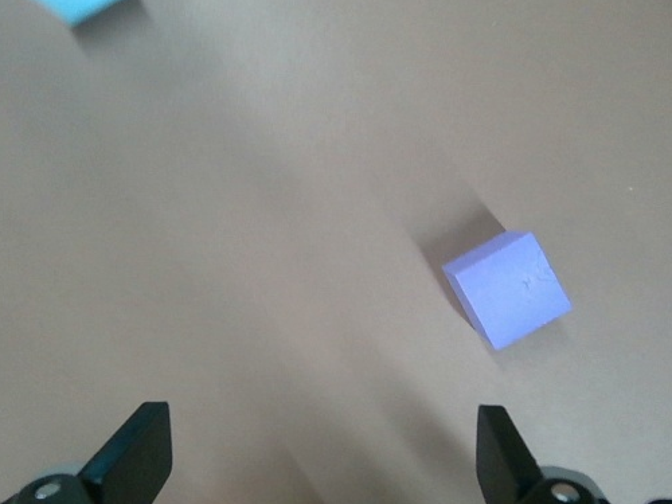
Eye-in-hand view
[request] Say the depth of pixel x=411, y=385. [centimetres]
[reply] 41.8 cm
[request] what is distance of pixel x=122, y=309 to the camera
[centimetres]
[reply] 42.3 cm
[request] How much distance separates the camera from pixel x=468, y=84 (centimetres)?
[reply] 40.3 cm
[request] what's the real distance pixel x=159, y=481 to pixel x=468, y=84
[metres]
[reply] 0.358 m
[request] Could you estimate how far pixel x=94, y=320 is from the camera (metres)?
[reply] 0.425 m
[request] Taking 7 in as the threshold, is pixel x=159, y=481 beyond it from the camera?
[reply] no
